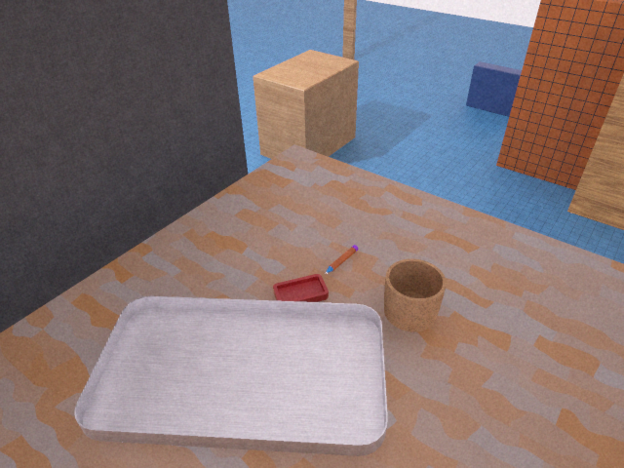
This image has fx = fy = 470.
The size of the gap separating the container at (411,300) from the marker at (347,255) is 0.105 metres.
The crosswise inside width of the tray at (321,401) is 0.216 metres.
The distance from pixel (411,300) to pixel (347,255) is 0.191 metres.
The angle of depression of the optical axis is 40°.
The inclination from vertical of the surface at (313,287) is 89°.
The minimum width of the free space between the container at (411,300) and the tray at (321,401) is 0.019 metres.
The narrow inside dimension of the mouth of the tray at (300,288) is 0.037 metres.
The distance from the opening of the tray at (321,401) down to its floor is 0.025 metres.
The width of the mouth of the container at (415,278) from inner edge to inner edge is 0.078 metres.
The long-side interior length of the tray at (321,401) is 0.388 metres.
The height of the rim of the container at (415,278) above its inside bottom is 0.065 metres.
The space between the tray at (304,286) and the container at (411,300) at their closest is 0.090 metres.
